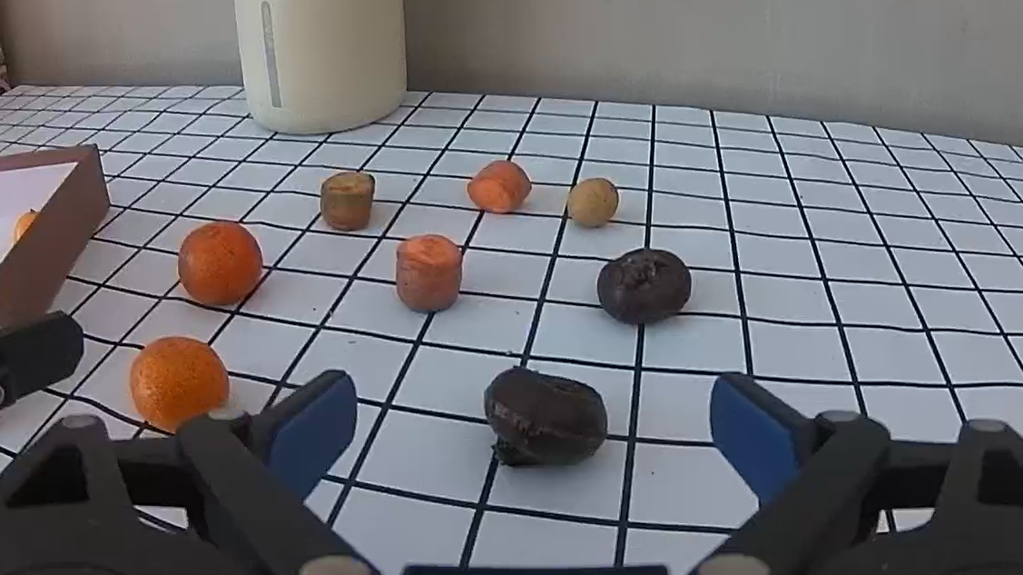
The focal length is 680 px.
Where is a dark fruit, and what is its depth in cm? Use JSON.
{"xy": [545, 416], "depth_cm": 21.3}
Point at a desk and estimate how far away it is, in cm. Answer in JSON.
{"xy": [917, 259], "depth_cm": 34.5}
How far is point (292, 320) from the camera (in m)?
0.297
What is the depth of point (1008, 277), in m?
0.325
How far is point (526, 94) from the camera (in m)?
0.590
